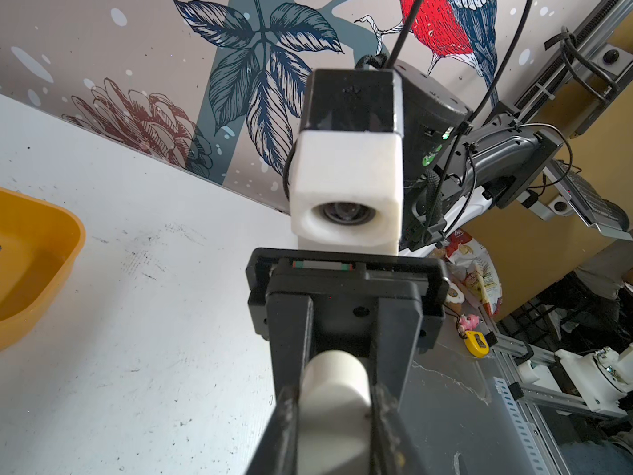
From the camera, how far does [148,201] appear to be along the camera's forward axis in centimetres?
54.1

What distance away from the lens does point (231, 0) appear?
481 millimetres

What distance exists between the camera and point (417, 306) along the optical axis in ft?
0.427

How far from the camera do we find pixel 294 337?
0.130 m

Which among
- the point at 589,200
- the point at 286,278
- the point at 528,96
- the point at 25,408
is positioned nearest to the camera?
the point at 286,278

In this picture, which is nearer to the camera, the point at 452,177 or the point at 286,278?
the point at 286,278

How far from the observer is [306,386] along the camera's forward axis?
87 millimetres

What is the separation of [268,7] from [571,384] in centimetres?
110.7

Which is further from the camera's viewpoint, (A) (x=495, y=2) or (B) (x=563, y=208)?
(B) (x=563, y=208)

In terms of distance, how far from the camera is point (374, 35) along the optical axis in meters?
0.514

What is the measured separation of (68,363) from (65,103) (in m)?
0.503

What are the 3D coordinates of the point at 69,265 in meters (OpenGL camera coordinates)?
(-0.270, -0.028, -0.348)

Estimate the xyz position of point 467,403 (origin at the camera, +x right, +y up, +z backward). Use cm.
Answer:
(30.1, -30.6, -58.8)

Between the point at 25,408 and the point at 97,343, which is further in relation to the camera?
the point at 97,343

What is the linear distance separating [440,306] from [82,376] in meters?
0.386

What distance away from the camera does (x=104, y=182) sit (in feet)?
1.712

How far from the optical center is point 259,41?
1.708 ft

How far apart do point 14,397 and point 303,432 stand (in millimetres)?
381

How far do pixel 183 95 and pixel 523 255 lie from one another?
1142 millimetres

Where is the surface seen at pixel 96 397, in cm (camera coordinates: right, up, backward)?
(-23.4, -15.9, -34.1)

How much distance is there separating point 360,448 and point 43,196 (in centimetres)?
56.2

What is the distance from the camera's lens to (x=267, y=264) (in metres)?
0.155

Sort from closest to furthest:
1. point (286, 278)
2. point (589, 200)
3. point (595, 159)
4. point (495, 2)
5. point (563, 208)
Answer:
point (286, 278), point (495, 2), point (589, 200), point (563, 208), point (595, 159)
